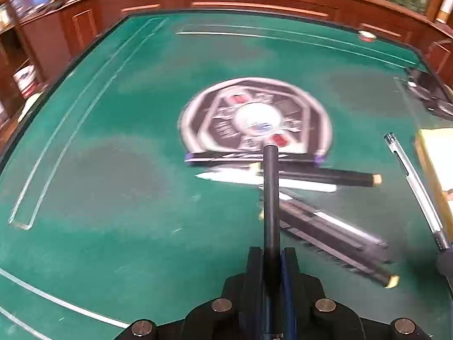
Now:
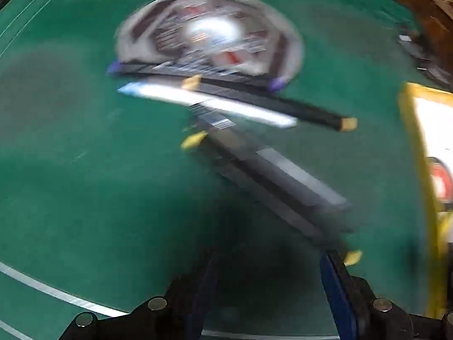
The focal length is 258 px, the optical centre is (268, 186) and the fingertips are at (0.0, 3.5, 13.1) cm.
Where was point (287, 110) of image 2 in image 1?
[328, 178]
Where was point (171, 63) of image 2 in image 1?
[234, 152]
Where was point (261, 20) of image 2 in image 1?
[292, 101]
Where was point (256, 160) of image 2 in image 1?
[314, 220]
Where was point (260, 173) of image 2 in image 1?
[319, 228]
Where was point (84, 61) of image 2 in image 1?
[159, 152]
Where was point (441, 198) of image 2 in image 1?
out of view
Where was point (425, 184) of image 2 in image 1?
[445, 214]
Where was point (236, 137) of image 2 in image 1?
[297, 206]
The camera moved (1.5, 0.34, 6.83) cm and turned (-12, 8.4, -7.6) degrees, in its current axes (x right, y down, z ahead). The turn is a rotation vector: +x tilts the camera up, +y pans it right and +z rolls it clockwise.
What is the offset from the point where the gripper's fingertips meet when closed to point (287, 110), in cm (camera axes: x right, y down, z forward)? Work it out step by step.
In image 1: (328, 178)
Lens distortion: too large to triangulate
Estimated depth: about 20.7 cm
Right of the camera: about 1.6 cm
Down from the camera: about -6.3 cm
From the fingertips = (right, down, depth) - fingertips = (1.6, -6.3, 20.7) - (0.0, 3.5, 13.1) = (1.6, -9.8, 7.6) cm
Is that point where the fingertips would close? no
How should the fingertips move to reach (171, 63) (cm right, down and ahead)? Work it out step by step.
In image 1: (234, 152)
Lens distortion: too large to triangulate
Estimated depth: about 18.4 cm
Right of the camera: about -8.0 cm
Down from the camera: about -10.1 cm
From the fingertips = (right, down, depth) - fingertips = (-8.0, -10.1, 18.4) - (0.0, 3.5, 13.1) = (-8.0, -13.6, 5.3) cm
Is that point where the fingertips would close? no
